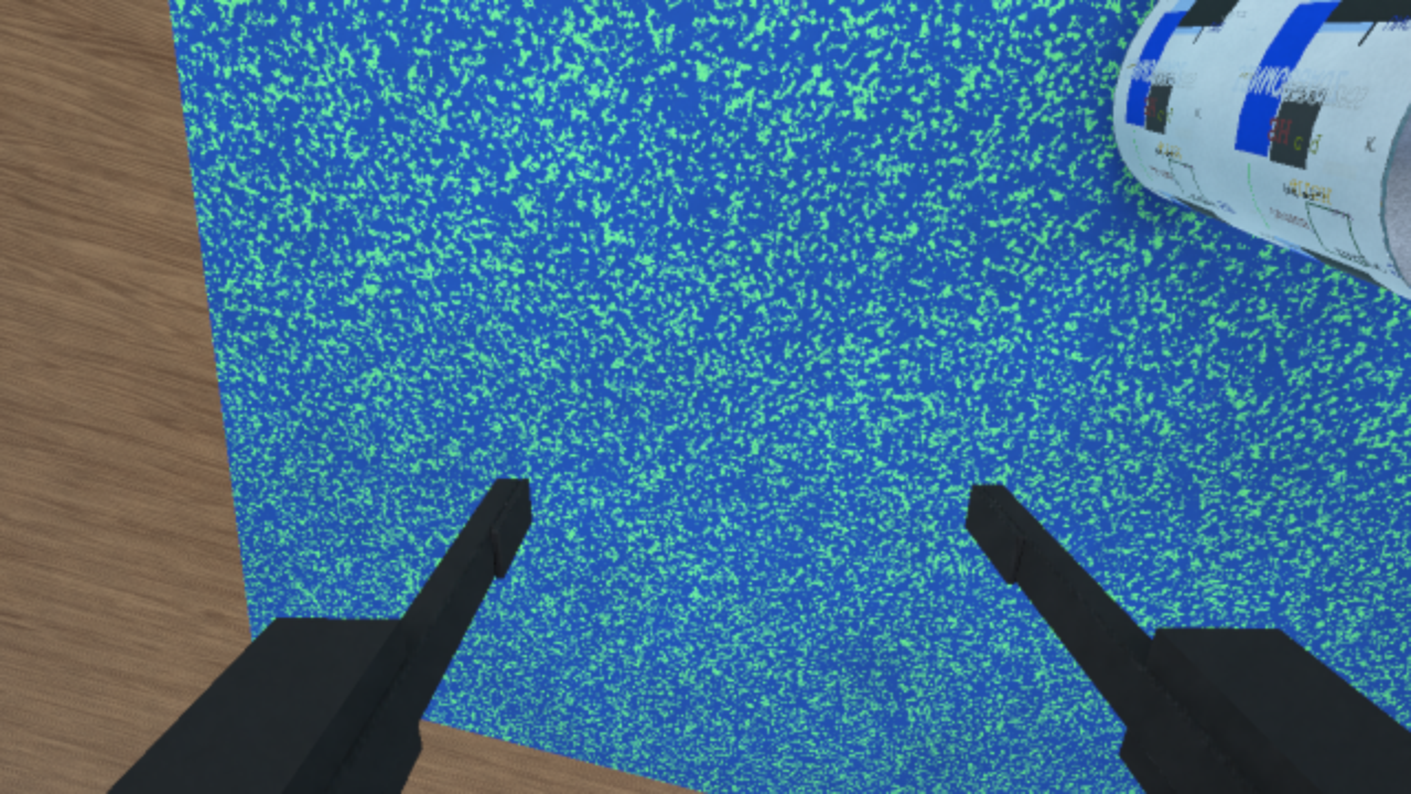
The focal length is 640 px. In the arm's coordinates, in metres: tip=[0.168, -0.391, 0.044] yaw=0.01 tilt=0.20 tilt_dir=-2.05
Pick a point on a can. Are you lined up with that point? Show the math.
Can: pixel (1279, 124)
Going straight down, the gripper lands at: (762, 289)
Gap right in the image ≈ 0.102 m
Gap up in the image ≈ 0.067 m
Image right, in the arm's axes = (cos(yaw), sin(yaw)) = (cos(0.01), sin(0.01)) = (1.000, 0.010)
Image up, in the arm's axes = (-sin(yaw), cos(yaw)) = (-0.010, 1.000)
Move = gap right × image right + gap up × image up = 0.102 × (1.000, 0.010) + 0.067 × (-0.010, 1.000) = (0.101, 0.068) m
Goal = tip + move = (0.168, -0.391) + (0.101, 0.068) = (0.269, -0.323) m
Distance to move = √(0.101² + 0.068²) = 0.122 m
Lined up (within 0.02 m)? 0.122 ≥ 0.02, so no
